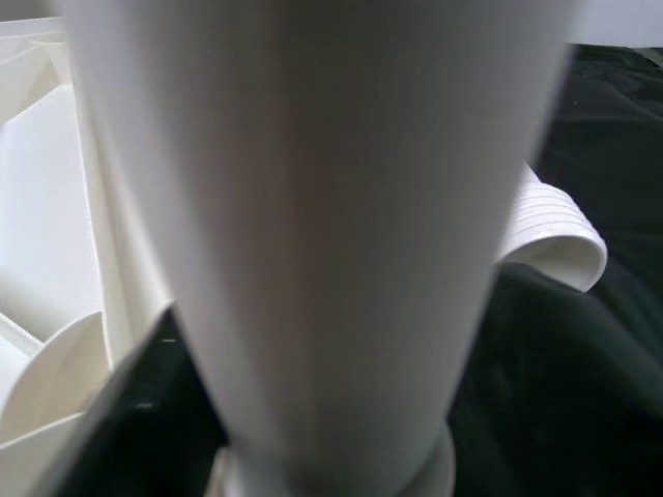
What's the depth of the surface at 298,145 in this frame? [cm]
5.1 cm
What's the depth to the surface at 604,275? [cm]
16.7 cm
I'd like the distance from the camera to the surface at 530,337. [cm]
6.8 cm
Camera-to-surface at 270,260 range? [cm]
5.6 cm
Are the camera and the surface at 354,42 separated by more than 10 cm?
no
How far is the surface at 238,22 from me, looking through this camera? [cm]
4.7 cm
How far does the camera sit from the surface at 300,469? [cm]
6.2 cm
